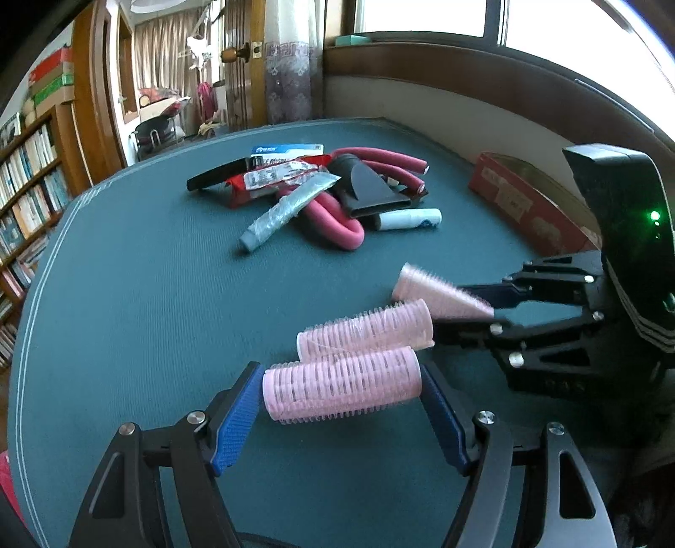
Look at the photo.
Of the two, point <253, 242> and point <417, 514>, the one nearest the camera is point <417, 514>.
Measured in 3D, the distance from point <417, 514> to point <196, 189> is 0.353 m.
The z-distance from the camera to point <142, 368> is 0.127 m.
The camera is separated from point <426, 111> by 0.457 m.
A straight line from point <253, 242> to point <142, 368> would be 0.126 m long.
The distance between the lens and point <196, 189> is 0.253 m.
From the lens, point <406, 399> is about 0.101 m away.
